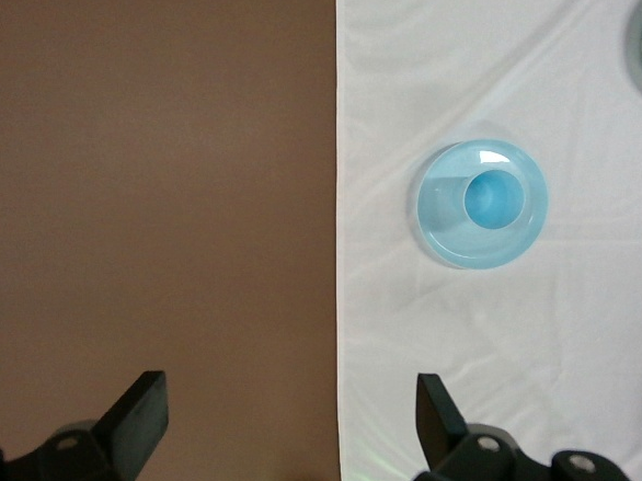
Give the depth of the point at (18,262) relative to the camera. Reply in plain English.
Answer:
About 638 mm from the camera.
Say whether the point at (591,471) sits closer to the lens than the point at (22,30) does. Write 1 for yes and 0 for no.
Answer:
1
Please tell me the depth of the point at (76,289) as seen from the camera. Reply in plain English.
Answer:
643 mm from the camera.
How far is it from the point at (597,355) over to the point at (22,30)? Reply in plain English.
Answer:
roughly 962 mm
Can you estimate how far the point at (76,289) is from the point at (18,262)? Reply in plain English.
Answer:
About 97 mm, straight-line.
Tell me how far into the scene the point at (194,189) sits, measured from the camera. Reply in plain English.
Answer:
It's about 616 mm away.
